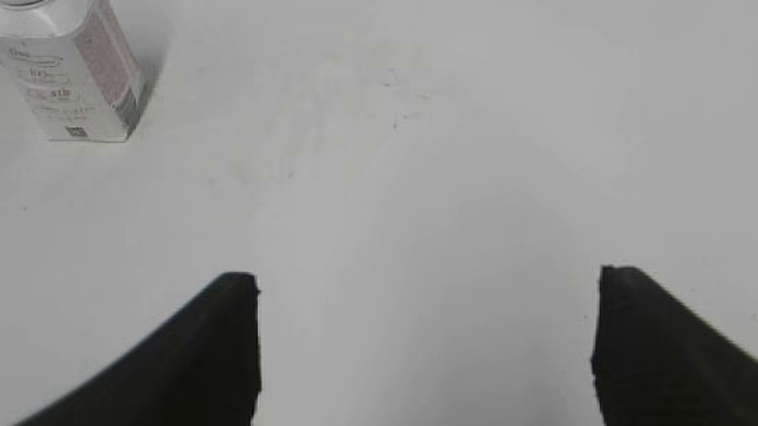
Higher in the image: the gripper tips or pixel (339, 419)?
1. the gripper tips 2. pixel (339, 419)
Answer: 1
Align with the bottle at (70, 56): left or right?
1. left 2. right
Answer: 1
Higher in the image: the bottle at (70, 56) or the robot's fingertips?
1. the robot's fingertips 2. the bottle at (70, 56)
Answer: 2
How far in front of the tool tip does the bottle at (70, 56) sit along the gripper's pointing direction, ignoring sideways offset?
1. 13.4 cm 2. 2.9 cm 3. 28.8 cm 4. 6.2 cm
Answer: 3
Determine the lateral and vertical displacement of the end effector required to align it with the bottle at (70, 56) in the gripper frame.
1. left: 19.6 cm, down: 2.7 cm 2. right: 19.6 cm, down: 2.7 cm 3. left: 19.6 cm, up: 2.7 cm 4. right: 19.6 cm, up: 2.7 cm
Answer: 1
